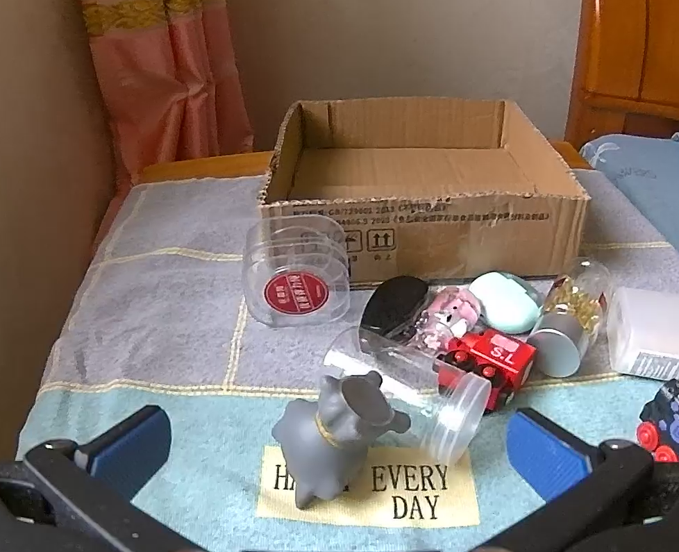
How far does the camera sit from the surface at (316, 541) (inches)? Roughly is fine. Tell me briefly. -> About 10 in from the camera.
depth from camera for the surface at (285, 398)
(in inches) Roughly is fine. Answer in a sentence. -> The surface at (285, 398) sits about 13 in away.
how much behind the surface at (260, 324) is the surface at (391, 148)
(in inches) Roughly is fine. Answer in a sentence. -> The surface at (391, 148) is farther by 8 in.
